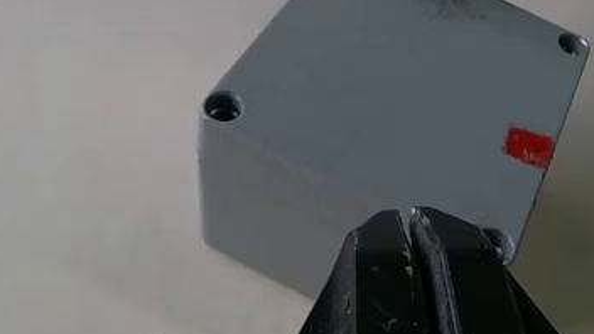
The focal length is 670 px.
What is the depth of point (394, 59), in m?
0.155
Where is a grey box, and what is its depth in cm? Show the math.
Pixel: (399, 90)
Edges: (224, 77), (536, 192)
Span in pixels = sqrt((536 - 224)**2 + (192 - 77)**2) = 333 px
Actual span ~ 7.1 cm
Depth = focal length * actual span / span in pixels = 670 * 7.1 / 333 = 14.3 cm
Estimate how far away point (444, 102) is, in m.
0.150
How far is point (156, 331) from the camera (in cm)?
16.5
